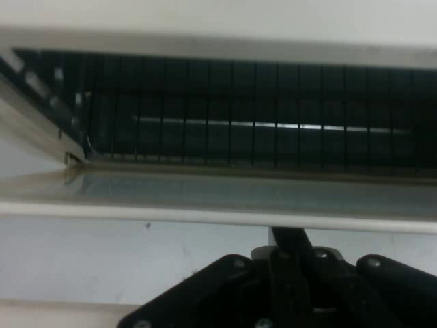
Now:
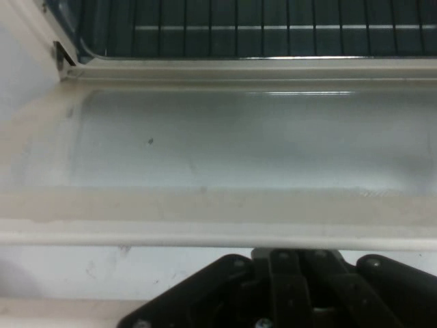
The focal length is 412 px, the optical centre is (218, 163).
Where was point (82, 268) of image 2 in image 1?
out of view
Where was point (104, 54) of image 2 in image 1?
[109, 151]
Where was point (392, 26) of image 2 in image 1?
[367, 130]
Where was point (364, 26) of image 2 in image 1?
[343, 129]
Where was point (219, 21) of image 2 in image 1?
[213, 117]
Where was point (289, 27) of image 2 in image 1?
[277, 125]
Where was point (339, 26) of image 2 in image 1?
[320, 127]
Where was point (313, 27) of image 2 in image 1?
[297, 126]
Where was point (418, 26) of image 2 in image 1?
[389, 130]
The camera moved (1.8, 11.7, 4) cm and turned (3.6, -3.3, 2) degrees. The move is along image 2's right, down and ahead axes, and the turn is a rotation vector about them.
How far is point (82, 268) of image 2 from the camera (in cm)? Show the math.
Same point in image 1: out of view, so can't triangulate
Estimated depth ≈ 36.7 cm
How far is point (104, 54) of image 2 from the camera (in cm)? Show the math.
Same point in image 1: (109, 151)
Lens distortion: small
Corrected for the turn = (109, 151) rotated by (-3.6, 3.3, -2) degrees = (134, 180)
Disparity in y = 180 − 54 = 126 px
Pixels from centre = 180 − 163 = 17 px
Depth = (focal length × move down − pixels from centre × move ahead) / disparity = (412 × 11.7 − 17 × 4) / 126 = (4820.4 − 68) / 126 = 4752.4 / 126 = 37.7 cm
